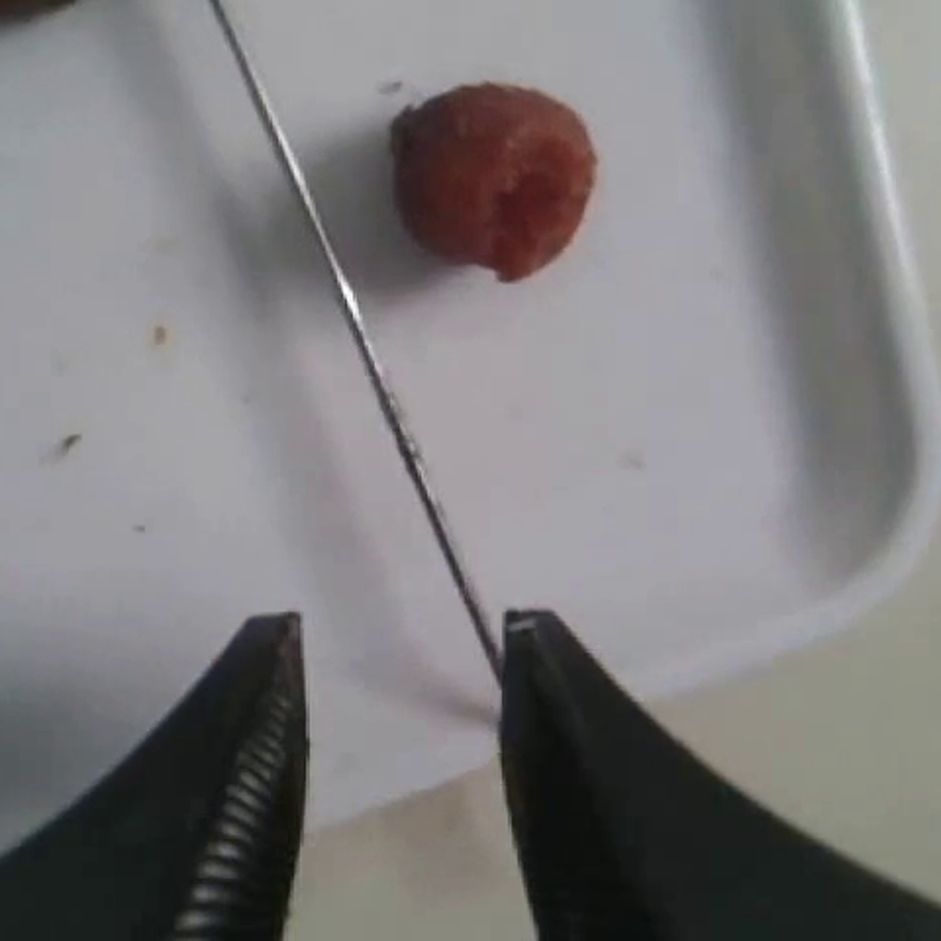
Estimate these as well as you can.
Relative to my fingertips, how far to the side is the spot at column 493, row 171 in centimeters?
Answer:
I'd say 1.1 centimetres to the right.
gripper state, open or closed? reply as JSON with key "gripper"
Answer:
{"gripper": "open"}
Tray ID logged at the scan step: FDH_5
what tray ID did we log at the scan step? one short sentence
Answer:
The logged tray ID is FDH_5.
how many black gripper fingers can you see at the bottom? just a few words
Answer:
Two gripper fingers
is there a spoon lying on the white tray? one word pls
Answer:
No
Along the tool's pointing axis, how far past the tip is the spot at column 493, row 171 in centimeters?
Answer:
2.5 centimetres.
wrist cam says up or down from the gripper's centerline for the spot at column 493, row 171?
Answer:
Go up.
